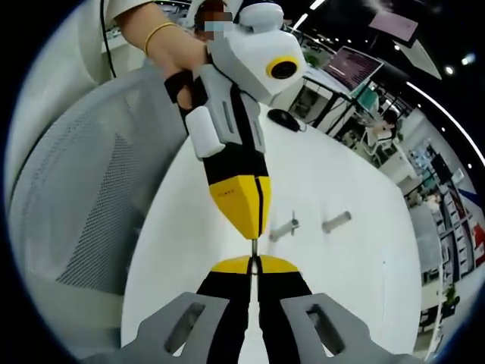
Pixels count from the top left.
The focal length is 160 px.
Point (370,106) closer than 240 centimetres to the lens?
yes
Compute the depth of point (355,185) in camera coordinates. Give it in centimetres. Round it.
45 centimetres
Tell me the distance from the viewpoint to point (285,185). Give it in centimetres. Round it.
33 centimetres
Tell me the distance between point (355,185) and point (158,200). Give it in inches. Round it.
21 inches
